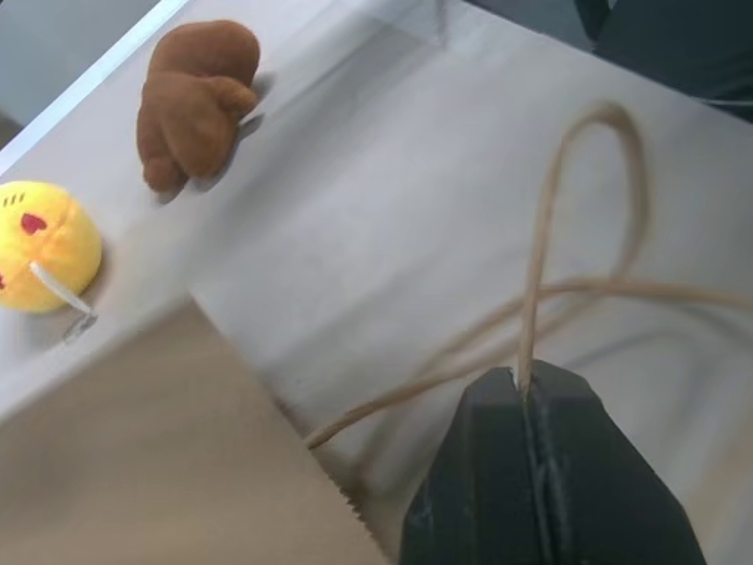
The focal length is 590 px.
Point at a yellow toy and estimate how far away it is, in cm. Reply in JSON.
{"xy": [40, 244], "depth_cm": 28.0}
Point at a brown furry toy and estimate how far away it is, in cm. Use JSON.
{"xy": [195, 96], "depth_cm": 30.3}
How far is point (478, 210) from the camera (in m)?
0.187
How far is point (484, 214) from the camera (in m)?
0.185
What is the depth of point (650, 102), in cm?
17.1
